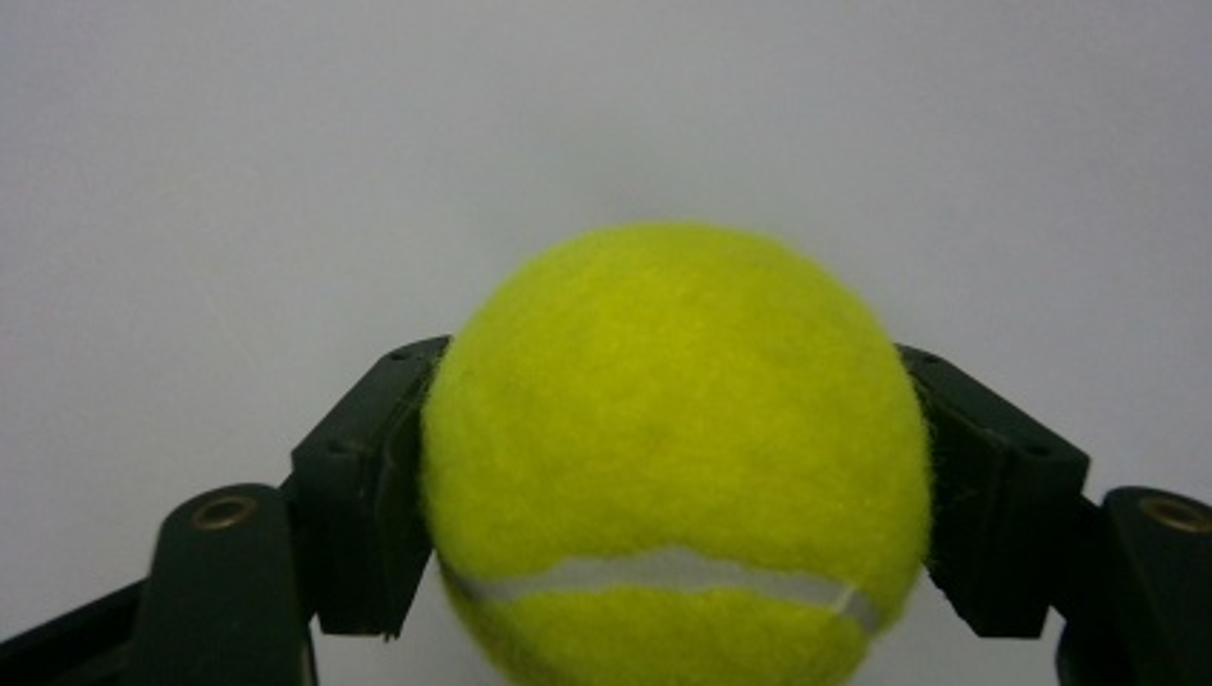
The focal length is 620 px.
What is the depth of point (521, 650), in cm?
6.6
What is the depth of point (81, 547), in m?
0.132
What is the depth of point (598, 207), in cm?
16.4
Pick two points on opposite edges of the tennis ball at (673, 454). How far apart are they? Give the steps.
Actual size ≈ 5.9 cm
Endpoints: (424, 454), (924, 454)
Size in pixels = 924 − 424 = 500 px
